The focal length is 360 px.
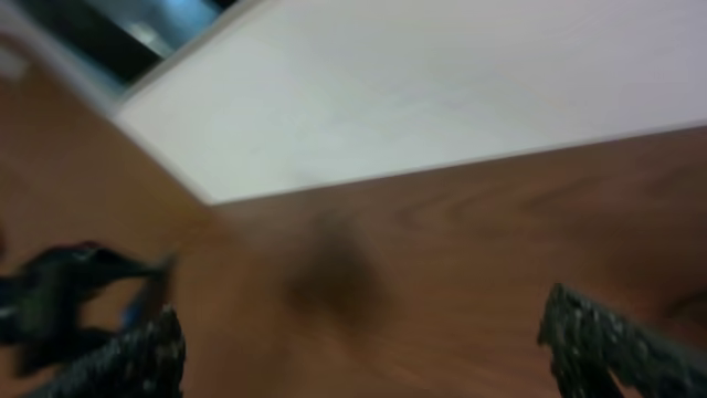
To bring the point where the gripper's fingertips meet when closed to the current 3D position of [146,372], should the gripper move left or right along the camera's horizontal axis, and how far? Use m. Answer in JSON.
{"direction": "left", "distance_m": 0.046}

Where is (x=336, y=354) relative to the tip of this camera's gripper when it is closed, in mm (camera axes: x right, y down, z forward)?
(-18, 179, 391)

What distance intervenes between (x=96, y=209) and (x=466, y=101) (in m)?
0.922

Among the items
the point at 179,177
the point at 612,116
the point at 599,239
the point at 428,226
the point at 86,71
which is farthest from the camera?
the point at 179,177

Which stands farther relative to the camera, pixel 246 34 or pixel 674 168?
pixel 246 34

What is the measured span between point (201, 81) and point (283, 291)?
1.430 ft

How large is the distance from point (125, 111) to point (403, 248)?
808 mm

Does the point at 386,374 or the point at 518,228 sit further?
the point at 518,228

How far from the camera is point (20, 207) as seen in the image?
2.643 ft

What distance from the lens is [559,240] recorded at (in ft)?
1.357

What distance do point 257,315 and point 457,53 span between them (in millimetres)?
529

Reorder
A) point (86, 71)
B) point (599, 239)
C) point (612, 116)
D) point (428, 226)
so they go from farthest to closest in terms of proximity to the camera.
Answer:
point (86, 71), point (428, 226), point (612, 116), point (599, 239)

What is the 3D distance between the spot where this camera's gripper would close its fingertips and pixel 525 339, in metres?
0.341

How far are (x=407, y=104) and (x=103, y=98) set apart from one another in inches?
32.85

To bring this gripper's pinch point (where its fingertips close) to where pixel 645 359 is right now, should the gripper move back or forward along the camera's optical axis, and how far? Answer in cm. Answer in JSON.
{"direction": "back", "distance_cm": 3.4}

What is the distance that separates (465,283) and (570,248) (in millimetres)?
124

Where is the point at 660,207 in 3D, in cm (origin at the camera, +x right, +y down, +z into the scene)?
(32.8, 1.1, 37.5)

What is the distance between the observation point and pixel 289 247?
729 millimetres

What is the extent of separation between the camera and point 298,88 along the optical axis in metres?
0.613

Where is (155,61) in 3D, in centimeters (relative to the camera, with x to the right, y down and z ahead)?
(-46.3, -32.2, 84.5)

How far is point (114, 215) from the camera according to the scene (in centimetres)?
93.5

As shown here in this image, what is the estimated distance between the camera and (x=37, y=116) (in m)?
0.837

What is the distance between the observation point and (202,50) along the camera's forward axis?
0.632m

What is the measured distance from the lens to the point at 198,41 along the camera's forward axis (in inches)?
25.36

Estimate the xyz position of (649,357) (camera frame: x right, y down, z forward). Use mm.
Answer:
(51, 27, 60)

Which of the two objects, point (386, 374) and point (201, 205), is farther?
point (201, 205)

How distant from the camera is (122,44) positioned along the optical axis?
2.762 feet
